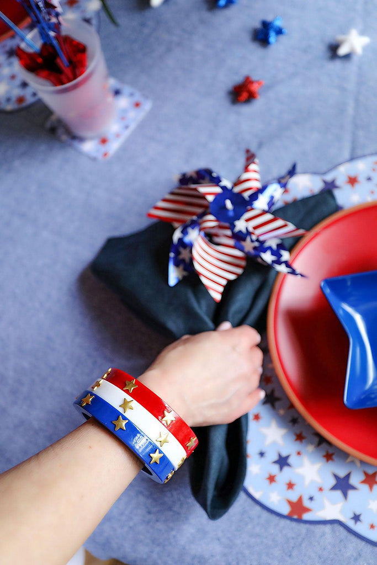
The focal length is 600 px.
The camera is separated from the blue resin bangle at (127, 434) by 40.2 cm.
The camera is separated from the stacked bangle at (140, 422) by 40.7 cm.
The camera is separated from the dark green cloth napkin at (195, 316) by 48.1 cm.
